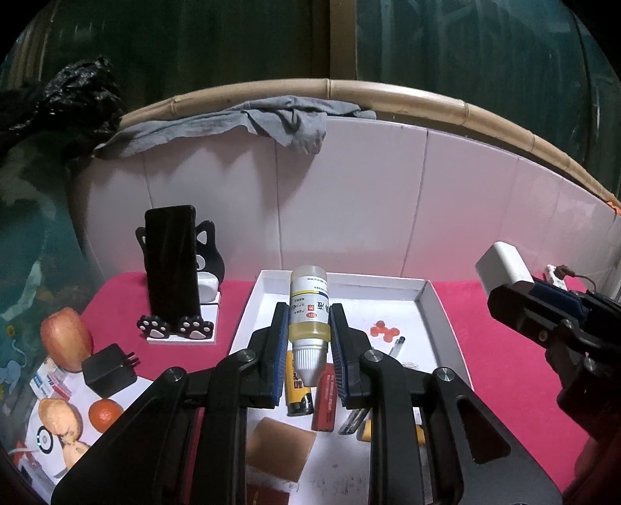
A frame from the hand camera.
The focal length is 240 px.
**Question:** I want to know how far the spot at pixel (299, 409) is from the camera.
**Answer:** 7.9 inches.

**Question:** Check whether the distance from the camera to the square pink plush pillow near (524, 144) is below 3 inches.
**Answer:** I can't spot any square pink plush pillow.

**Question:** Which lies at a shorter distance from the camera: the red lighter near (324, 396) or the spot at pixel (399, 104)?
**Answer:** The red lighter near (324, 396).

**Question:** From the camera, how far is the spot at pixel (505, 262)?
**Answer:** 3.7 inches.

